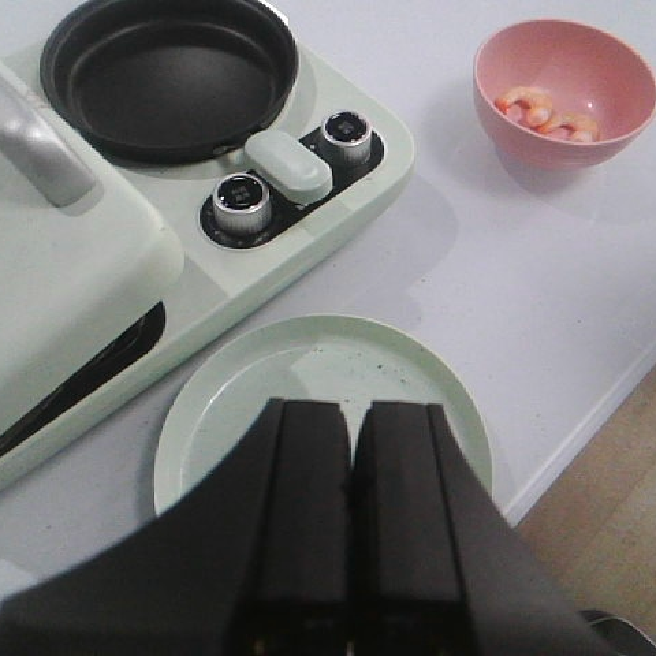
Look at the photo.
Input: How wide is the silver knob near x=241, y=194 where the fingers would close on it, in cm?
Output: approx. 3.2 cm
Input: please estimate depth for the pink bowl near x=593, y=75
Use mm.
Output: approx. 533 mm
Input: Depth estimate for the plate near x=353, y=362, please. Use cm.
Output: approx. 41.7 cm
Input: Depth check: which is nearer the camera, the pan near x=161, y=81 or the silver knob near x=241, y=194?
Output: the silver knob
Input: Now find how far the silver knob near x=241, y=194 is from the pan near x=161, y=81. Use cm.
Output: approx. 14.6 cm
